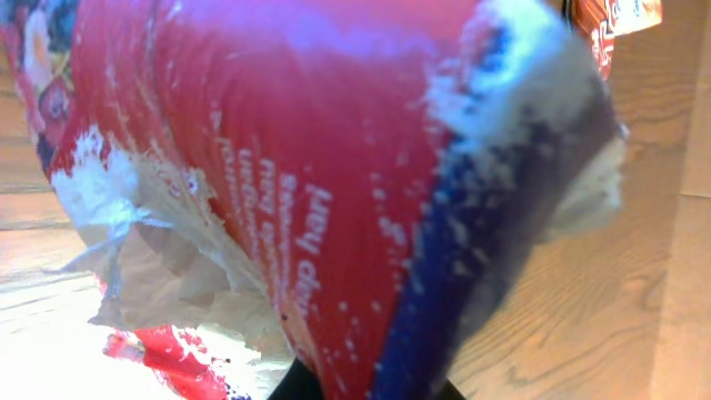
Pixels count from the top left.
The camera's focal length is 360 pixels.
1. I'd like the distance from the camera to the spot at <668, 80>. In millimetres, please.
around 465 millimetres
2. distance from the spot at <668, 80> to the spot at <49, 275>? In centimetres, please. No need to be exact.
around 65 centimetres
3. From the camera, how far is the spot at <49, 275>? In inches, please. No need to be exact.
around 6 inches
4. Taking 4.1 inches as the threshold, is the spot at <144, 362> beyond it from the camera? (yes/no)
yes
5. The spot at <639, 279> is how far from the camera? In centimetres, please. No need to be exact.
around 51 centimetres
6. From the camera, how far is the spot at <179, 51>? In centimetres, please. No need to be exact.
around 7 centimetres
